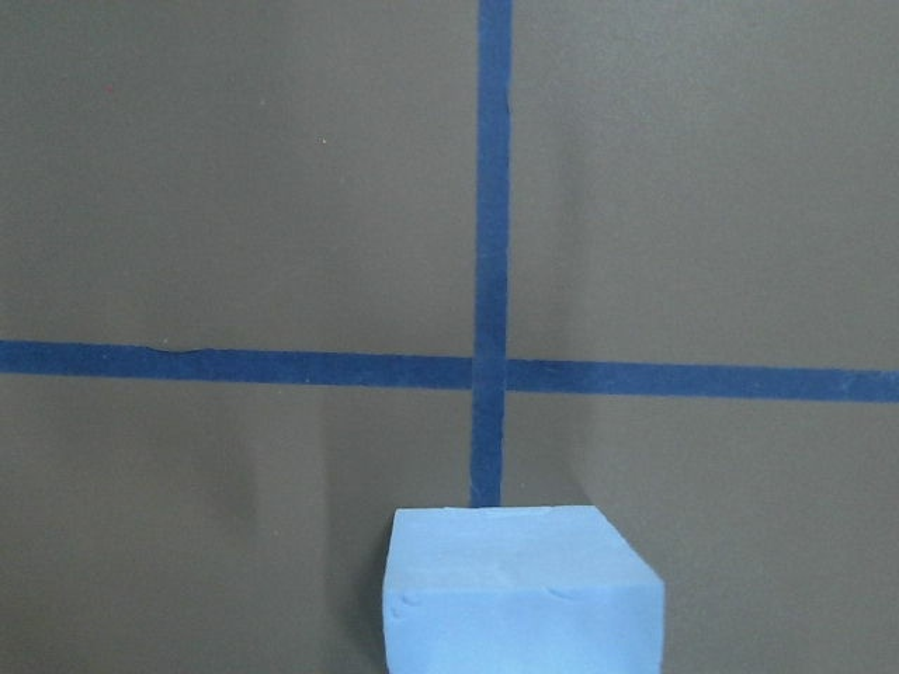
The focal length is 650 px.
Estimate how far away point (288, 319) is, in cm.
19.6
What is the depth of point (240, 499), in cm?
19.7
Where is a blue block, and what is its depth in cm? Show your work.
Pixel: (497, 590)
Edge pixels: (384, 589), (663, 589)
Apparent span = 663 - 384 = 279 px
True span: about 6.0 cm
Depth = focal length * true span / apparent span = 650 * 6.0 / 279 = 14.0 cm
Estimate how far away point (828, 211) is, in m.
0.20
